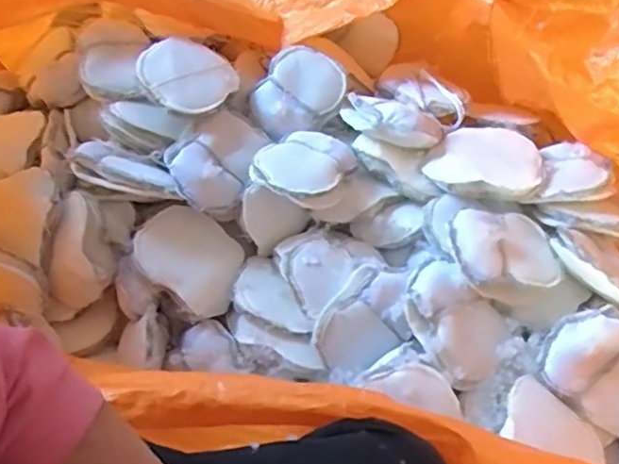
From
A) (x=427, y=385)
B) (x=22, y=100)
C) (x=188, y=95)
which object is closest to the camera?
(x=427, y=385)

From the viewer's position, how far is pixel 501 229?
85.0 centimetres

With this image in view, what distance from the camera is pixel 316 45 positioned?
106.4cm

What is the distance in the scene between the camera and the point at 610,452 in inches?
33.14

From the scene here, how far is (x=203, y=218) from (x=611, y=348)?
61.5 cm

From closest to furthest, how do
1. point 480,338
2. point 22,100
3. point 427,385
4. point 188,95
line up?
1. point 427,385
2. point 480,338
3. point 188,95
4. point 22,100

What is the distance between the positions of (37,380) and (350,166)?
62.0cm

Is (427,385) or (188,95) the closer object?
(427,385)

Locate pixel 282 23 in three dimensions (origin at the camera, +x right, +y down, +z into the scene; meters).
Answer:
(-0.050, -0.385, 1.069)

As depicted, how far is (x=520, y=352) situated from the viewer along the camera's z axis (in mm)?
837

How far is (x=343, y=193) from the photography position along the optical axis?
2.926 feet

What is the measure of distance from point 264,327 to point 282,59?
471 mm

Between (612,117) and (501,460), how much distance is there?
0.537 meters

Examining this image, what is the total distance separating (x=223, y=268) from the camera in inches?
35.54

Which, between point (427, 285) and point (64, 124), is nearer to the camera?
point (427, 285)

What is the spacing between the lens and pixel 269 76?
1021 millimetres

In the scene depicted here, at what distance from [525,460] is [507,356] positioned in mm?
237

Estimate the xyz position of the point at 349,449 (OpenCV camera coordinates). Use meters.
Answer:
(0.031, 0.167, 0.463)

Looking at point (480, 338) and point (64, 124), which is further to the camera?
point (64, 124)

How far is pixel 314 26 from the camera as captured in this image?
104.2 cm

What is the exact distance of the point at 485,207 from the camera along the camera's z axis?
3.065 feet

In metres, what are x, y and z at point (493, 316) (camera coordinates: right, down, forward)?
(0.258, 0.118, 0.845)

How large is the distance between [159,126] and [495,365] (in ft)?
2.006
